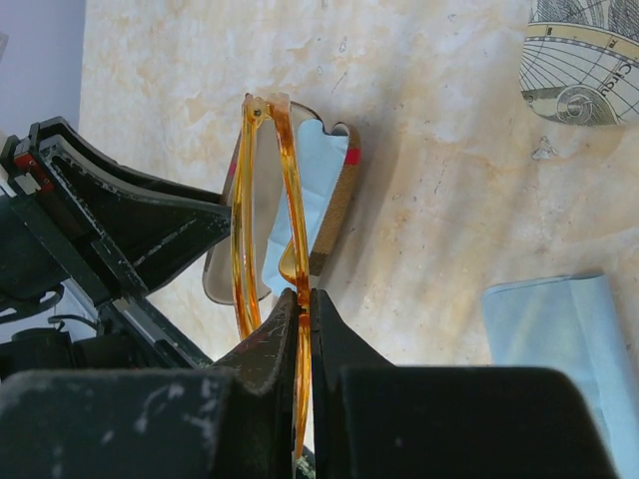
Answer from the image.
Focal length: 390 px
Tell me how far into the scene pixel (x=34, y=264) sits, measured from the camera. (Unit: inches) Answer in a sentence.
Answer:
Pixel (x=34, y=264) sits 8.0 in from the camera.
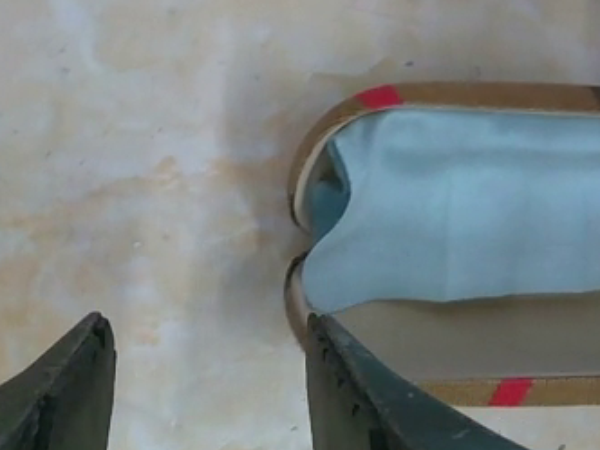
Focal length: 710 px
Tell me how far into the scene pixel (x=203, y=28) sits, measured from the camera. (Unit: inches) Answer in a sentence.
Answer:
Pixel (x=203, y=28) sits 8.7 in from the camera.
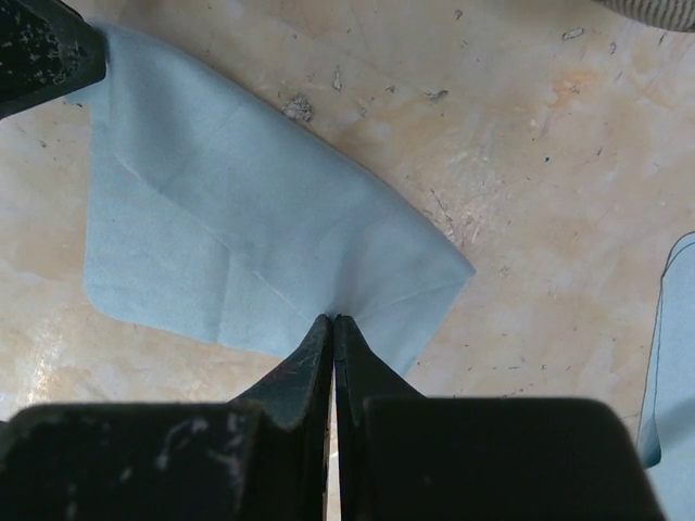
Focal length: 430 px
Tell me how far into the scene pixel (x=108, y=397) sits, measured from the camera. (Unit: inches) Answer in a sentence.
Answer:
Pixel (x=108, y=397) sits 6.7 in from the camera.
